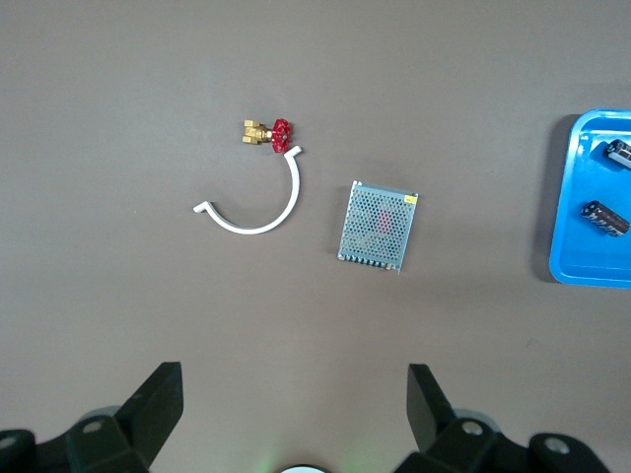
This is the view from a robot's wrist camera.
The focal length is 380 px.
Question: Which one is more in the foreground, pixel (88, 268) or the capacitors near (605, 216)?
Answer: The capacitors near (605, 216).

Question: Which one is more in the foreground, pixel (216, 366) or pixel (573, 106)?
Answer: Pixel (573, 106).

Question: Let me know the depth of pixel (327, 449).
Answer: 700 mm.

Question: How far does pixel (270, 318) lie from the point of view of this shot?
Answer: 664 mm.

